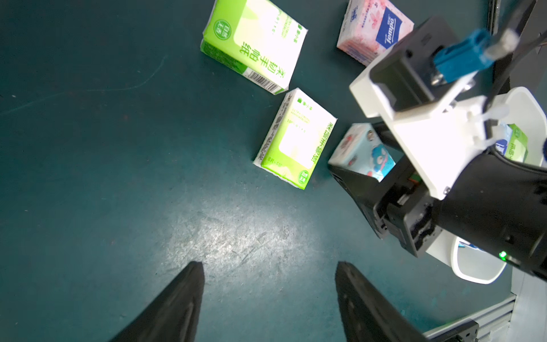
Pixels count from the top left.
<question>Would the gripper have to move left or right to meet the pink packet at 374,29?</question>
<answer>Right, as far as I can tell.</answer>
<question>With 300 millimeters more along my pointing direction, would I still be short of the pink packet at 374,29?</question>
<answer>no</answer>
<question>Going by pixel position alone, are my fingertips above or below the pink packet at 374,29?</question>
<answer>In the photo, the fingertips are below the pink packet at 374,29.</answer>
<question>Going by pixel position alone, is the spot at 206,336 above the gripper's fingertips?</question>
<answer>No.</answer>
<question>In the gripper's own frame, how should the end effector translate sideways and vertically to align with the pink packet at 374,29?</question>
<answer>The gripper should go 100 millimeters to the right and 116 millimeters up.</answer>
